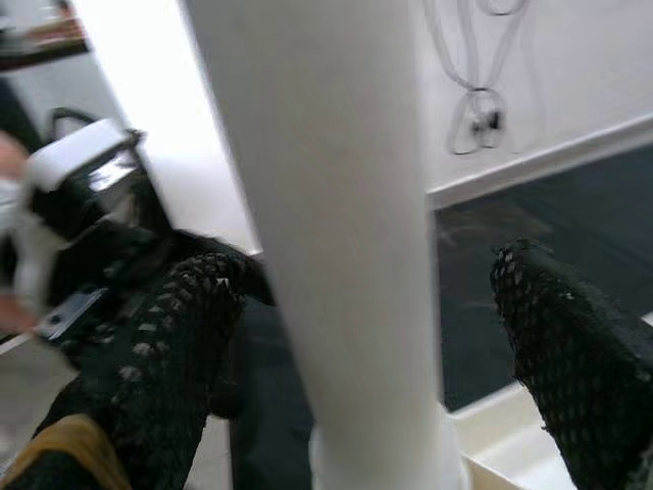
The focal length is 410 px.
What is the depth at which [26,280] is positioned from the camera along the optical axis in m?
0.179

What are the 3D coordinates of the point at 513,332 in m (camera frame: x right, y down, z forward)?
(0.039, 0.019, 0.086)

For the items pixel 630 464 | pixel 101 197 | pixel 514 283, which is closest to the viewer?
pixel 630 464

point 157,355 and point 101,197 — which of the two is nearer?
point 157,355

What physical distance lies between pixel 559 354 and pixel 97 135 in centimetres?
19.0

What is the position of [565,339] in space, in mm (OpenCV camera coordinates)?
(41, 17, 70)

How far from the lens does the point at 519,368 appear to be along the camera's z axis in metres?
0.084

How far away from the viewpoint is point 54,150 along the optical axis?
16.5 centimetres

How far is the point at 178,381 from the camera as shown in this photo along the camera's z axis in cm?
6.8

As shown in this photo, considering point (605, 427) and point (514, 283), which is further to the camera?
point (514, 283)

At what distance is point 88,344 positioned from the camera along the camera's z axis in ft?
0.590

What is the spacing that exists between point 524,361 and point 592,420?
0.70 inches

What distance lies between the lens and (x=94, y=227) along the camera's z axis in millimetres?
184

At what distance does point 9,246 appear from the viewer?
176 mm

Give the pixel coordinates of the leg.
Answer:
[337, 256]

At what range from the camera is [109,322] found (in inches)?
7.43

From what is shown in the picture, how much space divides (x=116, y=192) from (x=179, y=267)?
125 millimetres
